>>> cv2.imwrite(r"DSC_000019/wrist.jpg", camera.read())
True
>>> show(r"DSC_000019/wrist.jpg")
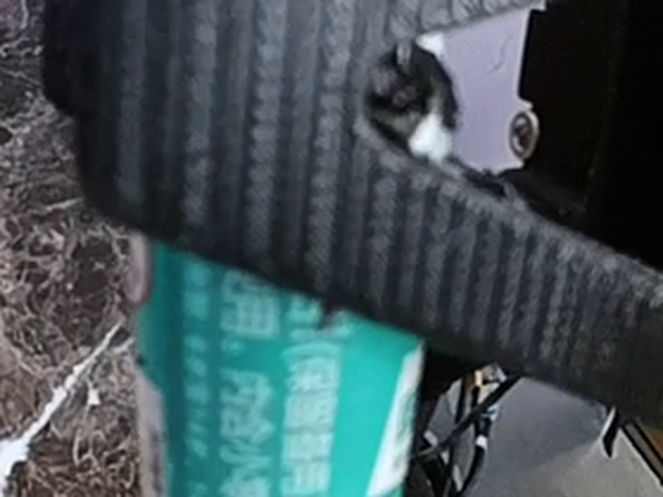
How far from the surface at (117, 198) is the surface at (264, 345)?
0.6 inches
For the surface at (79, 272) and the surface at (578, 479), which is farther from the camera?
the surface at (578, 479)
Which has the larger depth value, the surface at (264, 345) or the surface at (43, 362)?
the surface at (43, 362)
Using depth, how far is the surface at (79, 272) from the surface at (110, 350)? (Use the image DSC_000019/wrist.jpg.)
1.8 inches
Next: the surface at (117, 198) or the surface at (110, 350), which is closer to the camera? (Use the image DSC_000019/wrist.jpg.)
the surface at (117, 198)
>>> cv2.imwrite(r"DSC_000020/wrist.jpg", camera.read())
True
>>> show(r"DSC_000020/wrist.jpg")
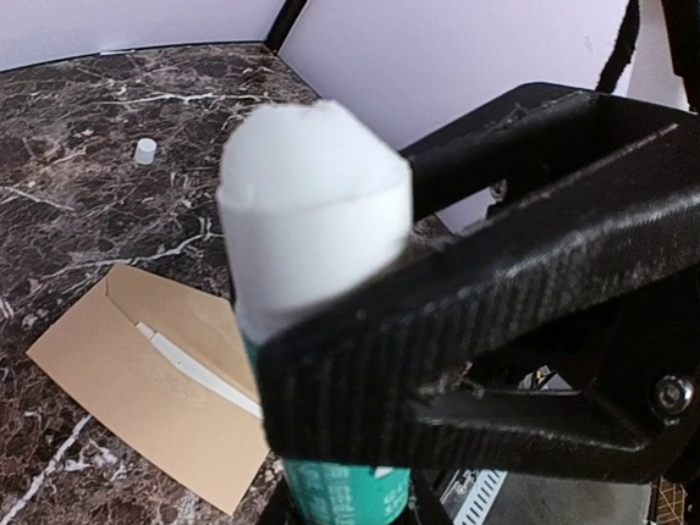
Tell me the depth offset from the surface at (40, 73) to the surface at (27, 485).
-8.4 inches
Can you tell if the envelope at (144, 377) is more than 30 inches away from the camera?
nope
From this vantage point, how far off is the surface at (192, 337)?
14.1 inches
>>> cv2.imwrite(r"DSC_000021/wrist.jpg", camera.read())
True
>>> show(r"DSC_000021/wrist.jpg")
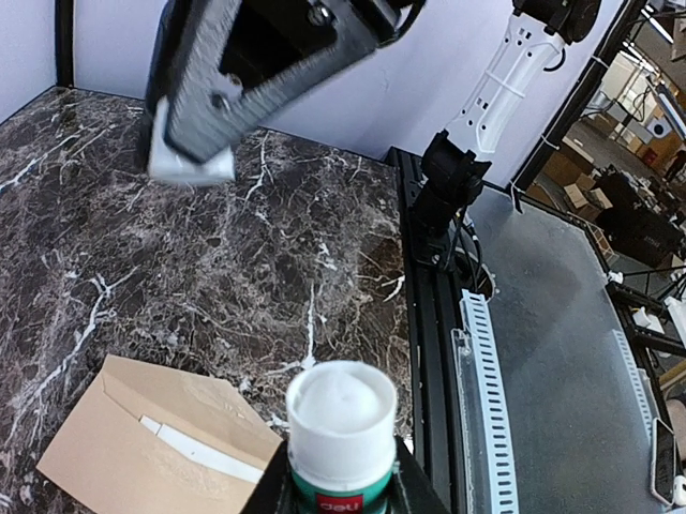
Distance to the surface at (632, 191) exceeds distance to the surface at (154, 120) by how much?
94.9 inches
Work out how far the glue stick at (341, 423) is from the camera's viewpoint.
2.3 inches
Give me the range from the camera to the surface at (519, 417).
14.6 inches
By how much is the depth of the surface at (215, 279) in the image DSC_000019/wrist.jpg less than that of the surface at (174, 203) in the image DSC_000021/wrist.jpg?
14.9 inches
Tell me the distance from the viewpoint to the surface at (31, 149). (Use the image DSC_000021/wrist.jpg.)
16.1 inches
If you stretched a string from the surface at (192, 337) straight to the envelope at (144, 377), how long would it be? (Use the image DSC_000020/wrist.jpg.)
2.3 inches
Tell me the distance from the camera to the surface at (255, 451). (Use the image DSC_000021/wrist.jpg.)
10.6 inches
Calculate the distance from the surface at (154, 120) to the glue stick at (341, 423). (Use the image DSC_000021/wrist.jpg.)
3.7 inches
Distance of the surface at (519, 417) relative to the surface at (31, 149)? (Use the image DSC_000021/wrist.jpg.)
30.1 inches
